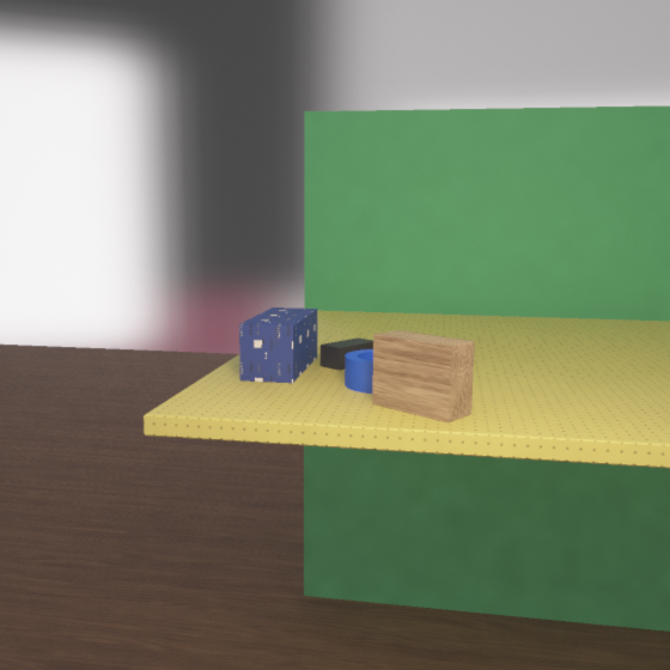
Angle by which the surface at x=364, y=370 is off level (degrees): 90
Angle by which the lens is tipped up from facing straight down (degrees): 80
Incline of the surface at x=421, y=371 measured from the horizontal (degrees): 90
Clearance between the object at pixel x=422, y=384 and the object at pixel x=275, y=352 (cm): 17.4
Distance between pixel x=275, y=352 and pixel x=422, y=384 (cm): 28.5
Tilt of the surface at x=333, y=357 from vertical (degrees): 0
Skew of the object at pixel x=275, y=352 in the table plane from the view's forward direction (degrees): 9
